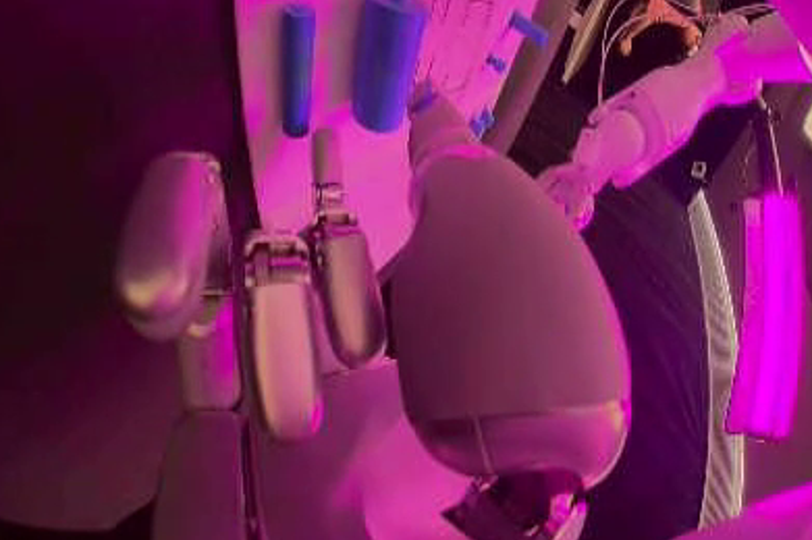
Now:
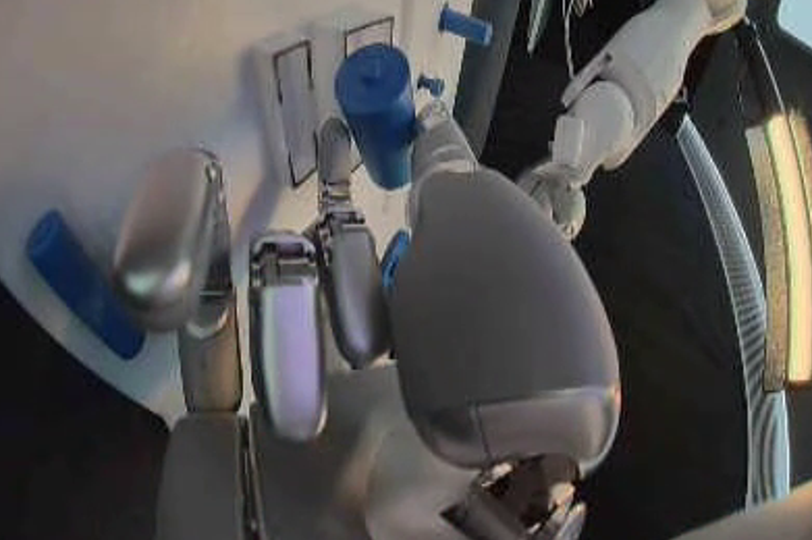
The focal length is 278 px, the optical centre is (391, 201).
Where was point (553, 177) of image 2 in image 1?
[569, 179]
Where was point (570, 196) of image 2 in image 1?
[582, 197]
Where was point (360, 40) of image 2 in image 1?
[473, 8]
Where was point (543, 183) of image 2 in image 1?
[559, 184]
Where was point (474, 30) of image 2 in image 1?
[534, 34]
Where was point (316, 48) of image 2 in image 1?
[451, 1]
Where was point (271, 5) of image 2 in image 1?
out of view
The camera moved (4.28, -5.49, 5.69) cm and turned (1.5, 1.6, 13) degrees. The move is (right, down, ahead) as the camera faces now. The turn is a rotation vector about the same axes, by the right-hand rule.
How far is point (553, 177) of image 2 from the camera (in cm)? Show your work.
Match in image 1: (569, 179)
Lens distortion: too large to triangulate
Depth by eye ≈ 33.9 cm
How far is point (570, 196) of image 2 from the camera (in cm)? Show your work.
Match in image 1: (582, 197)
Lens distortion: too large to triangulate
Depth by eye ≈ 31.6 cm
